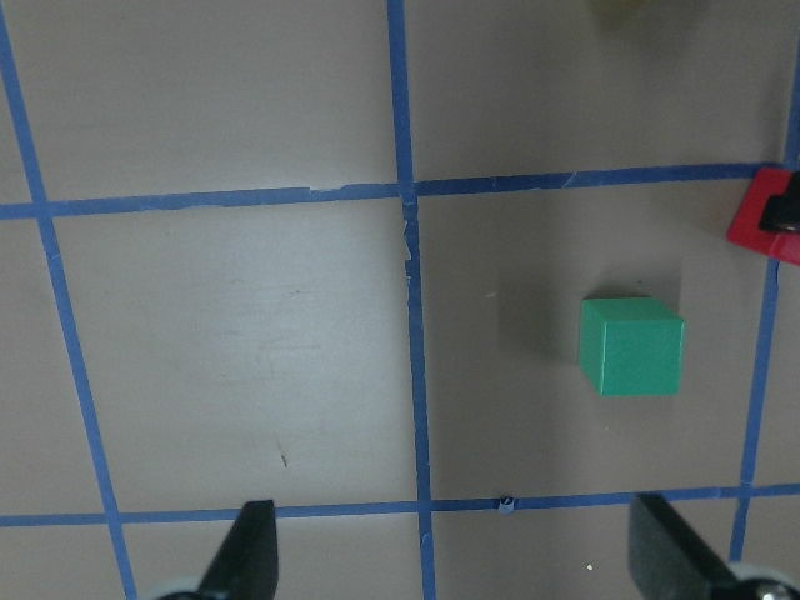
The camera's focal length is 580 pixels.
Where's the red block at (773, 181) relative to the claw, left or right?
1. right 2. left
1. right

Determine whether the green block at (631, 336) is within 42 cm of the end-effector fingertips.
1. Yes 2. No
1. Yes

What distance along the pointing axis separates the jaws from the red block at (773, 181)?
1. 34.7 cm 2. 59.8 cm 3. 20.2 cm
3. 20.2 cm

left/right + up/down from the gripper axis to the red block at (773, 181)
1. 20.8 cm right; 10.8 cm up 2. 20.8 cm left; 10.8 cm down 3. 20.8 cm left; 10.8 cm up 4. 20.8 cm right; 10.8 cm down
1. 20.8 cm right; 10.8 cm up

